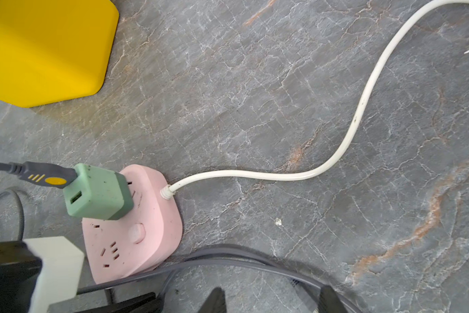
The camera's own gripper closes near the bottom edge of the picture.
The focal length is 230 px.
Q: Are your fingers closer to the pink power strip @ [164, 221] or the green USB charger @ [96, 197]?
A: The pink power strip.
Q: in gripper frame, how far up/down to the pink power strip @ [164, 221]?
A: Down 4.4 cm.
